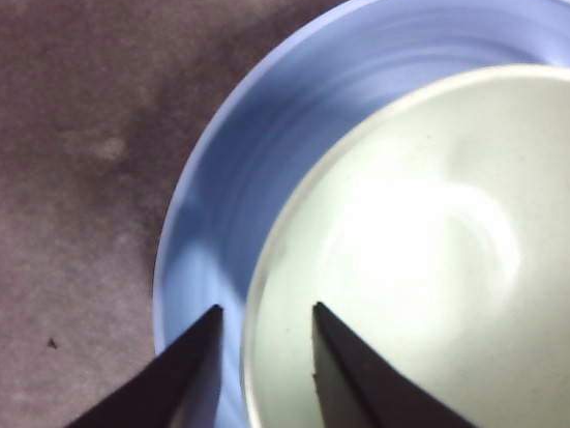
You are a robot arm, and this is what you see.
Q: Would a 4 centimetres advance of the TCP along its approach vector fall short of the blue plate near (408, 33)? Answer in JSON.
A: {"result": true}
Q: With depth held fixed, what translation aligns the gripper with the blue plate? (Unit: cm) Answer in JSON. Positive means right and up.
A: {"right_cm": 4.4, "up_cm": 6.9}
